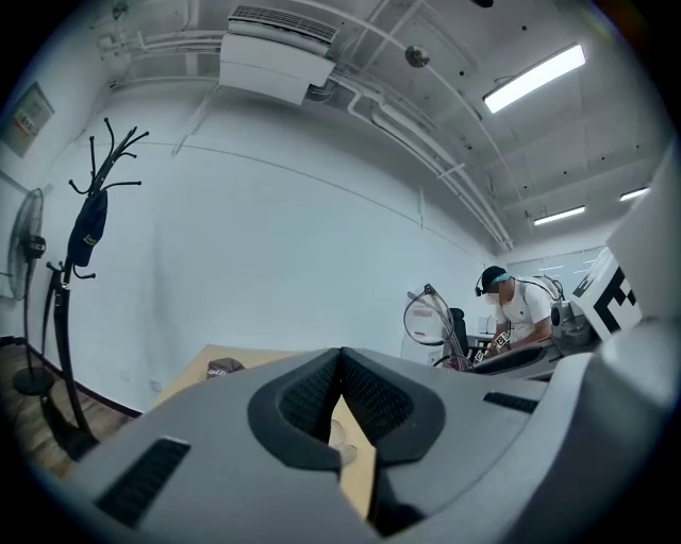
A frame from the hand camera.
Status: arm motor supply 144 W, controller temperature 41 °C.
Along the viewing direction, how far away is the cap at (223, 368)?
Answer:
1.6 feet
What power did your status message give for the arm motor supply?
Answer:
The arm motor supply was reported at 144 W.
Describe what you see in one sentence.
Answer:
A fisheye view over a gripper shows a white-walled room with a black coat stand and a fan on the left, a wooden tabletop below, and a person in a white shirt and dark cap working on the right.
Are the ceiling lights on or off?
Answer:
They're on.
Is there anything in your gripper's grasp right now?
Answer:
No, it doesn't appear to be holding anything.
